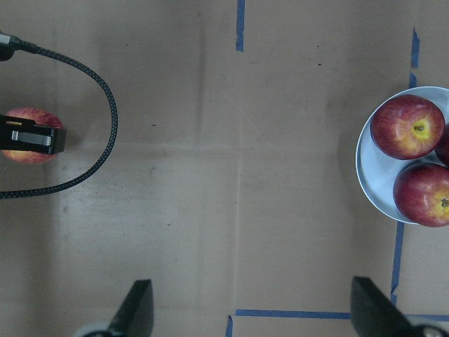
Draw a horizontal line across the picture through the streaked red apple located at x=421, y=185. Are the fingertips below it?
Yes.
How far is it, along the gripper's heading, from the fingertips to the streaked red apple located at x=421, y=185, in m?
Still 0.237 m.
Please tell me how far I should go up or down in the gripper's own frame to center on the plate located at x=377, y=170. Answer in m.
It's 0.029 m up in the gripper's frame.
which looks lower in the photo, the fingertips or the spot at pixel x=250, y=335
The spot at pixel x=250, y=335 is lower in the photo.
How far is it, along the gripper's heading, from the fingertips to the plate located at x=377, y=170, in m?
Still 0.288 m.
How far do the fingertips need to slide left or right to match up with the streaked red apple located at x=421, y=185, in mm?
Approximately 227 mm to the right.
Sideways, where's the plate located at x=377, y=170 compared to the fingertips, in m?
That's 0.195 m to the right.
